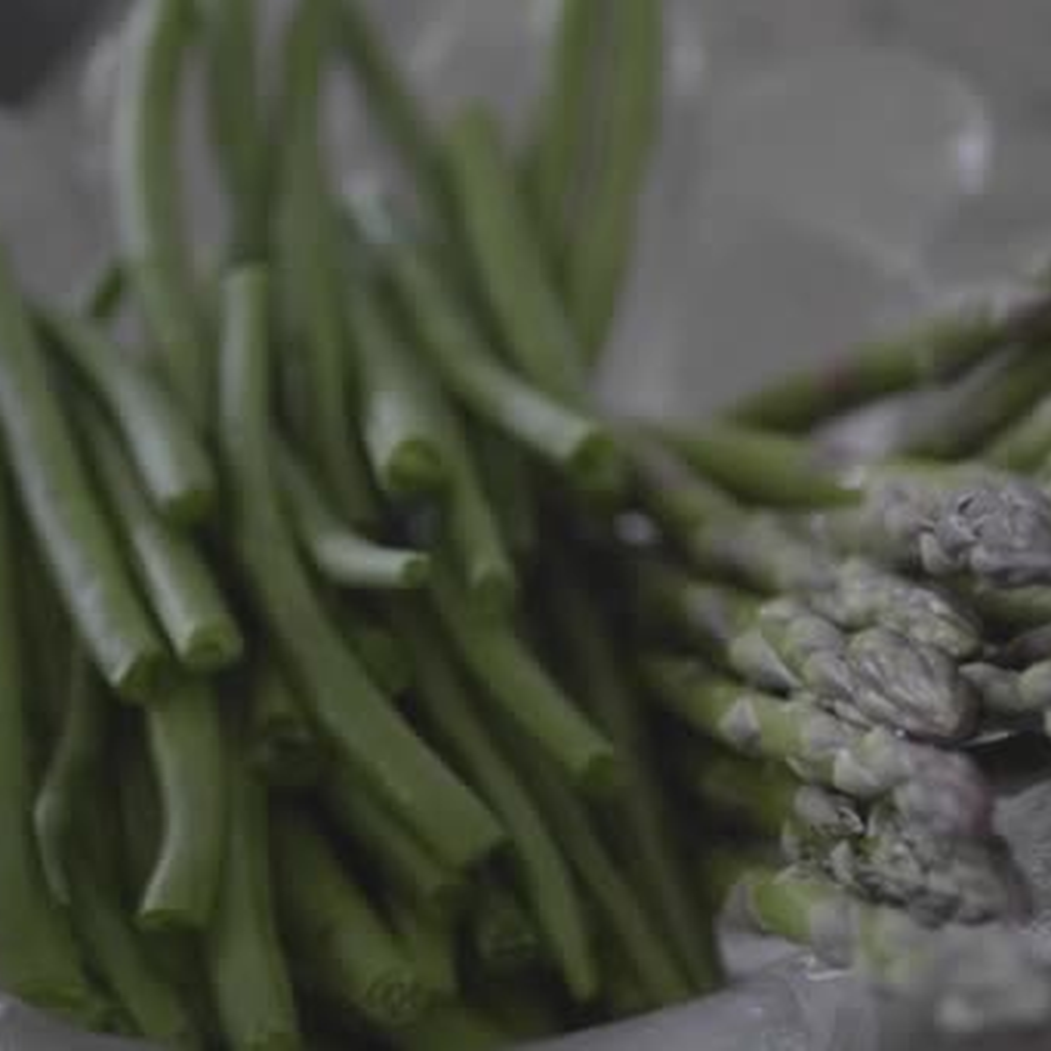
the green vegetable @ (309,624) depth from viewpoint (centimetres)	34
